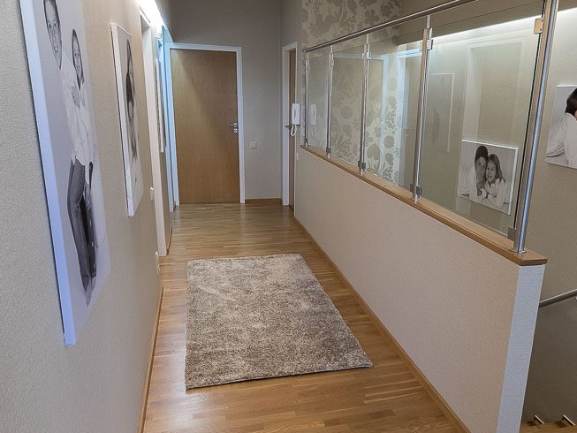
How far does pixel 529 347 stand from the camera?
1.95 metres

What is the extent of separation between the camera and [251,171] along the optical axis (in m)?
7.42

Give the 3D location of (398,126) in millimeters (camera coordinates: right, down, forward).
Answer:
(710, -571, 3139)

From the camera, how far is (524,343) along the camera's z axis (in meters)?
1.95

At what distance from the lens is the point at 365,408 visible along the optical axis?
259 centimetres

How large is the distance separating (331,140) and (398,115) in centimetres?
169

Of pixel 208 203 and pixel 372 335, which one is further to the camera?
pixel 208 203

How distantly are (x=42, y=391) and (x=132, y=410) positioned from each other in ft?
4.37

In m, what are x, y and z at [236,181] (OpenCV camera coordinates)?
(-0.74, -0.50, 7.47)

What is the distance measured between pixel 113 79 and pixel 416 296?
1.90 metres

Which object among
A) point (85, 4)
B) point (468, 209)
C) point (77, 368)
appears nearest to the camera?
point (77, 368)

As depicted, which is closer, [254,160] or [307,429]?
[307,429]

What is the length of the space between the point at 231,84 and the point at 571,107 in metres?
4.84

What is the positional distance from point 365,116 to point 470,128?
1414 mm

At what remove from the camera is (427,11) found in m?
2.54

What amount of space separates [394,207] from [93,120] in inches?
80.2

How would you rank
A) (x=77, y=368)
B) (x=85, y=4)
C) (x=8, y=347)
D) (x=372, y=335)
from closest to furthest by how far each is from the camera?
(x=8, y=347)
(x=77, y=368)
(x=85, y=4)
(x=372, y=335)

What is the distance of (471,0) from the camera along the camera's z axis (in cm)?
221

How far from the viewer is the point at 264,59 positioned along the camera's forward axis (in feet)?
23.3

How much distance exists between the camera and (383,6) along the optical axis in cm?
599

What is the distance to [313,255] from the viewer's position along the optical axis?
5073mm

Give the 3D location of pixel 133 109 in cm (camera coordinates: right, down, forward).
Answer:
(-73, -51, 251)

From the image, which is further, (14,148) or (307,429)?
(307,429)
